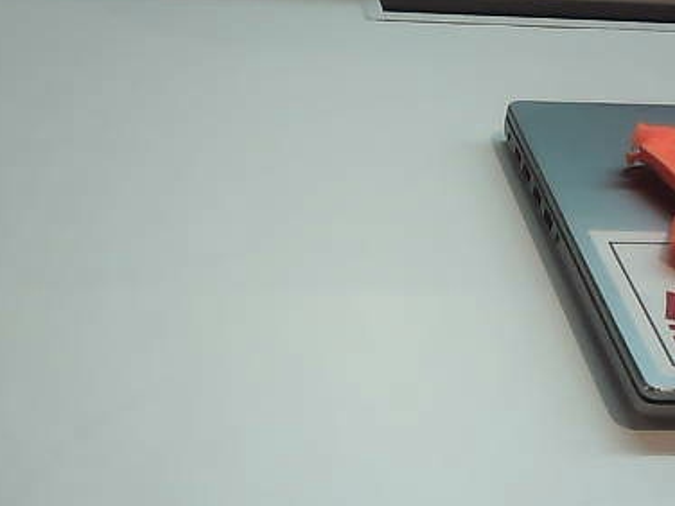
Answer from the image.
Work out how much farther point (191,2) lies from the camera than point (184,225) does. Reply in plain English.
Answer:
The camera's distance to point (191,2) is greater than its distance to point (184,225) by 0.255 m.
